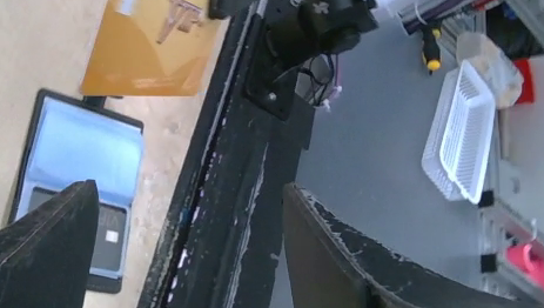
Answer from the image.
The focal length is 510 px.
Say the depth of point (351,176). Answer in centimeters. It's roughly 68.0 cm from the lens.
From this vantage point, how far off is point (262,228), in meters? About 0.546 m.
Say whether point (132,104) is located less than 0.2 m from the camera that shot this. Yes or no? No.
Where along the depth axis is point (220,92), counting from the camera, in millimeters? Estimated at 565 mm.
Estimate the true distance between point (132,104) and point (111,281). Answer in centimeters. ~16.8 cm
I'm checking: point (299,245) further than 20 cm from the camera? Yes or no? No.
